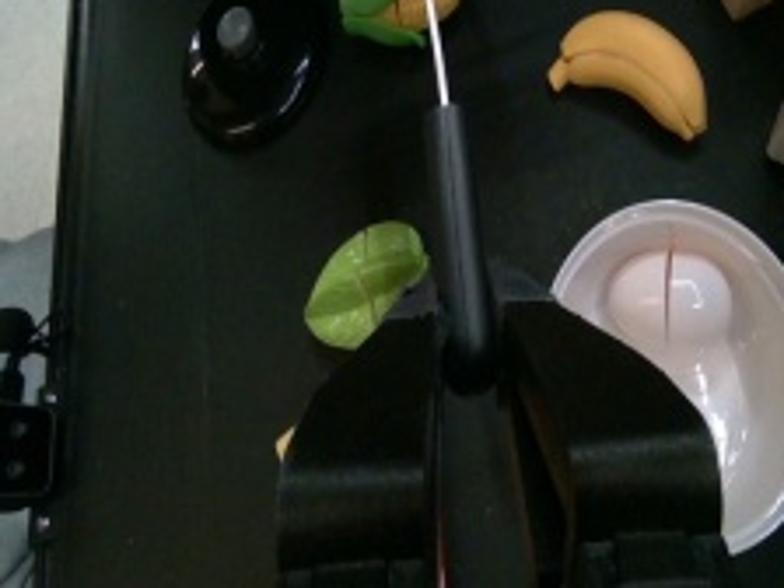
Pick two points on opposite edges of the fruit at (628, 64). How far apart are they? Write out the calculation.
True size ≈ 8.7 cm
Edge pixels: (565, 40), (706, 93)
Size in the image = sqrt((706 - 565)^2 + (93 - 40)^2) = 151 px
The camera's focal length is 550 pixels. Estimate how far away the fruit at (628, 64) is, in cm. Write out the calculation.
Depth = focal length * true size / size in the image = 550 * 8.7 / 151 = 31.7 cm
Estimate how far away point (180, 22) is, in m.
0.45
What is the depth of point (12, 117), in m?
1.33
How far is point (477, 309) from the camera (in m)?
0.12
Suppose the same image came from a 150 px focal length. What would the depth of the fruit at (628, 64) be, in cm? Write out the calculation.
Depth = focal length * true size / size in the image = 150 * 8.7 / 151 = 8.6 cm
